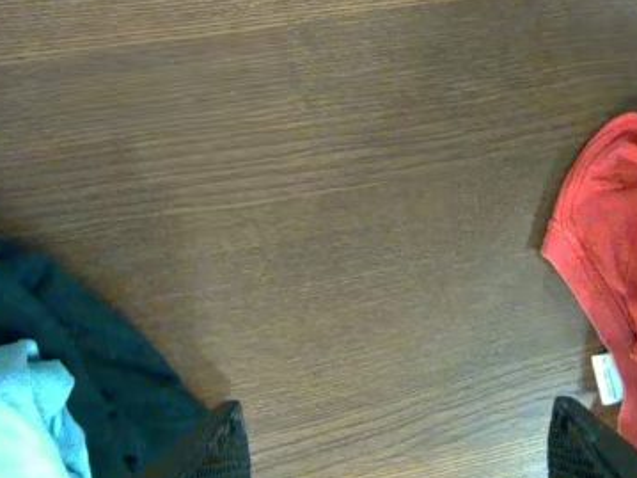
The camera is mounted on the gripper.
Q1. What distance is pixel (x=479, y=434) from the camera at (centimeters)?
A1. 35.9

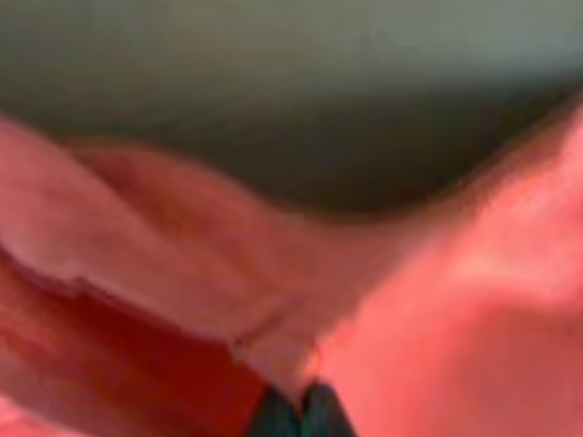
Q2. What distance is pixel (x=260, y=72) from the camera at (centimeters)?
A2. 26.4

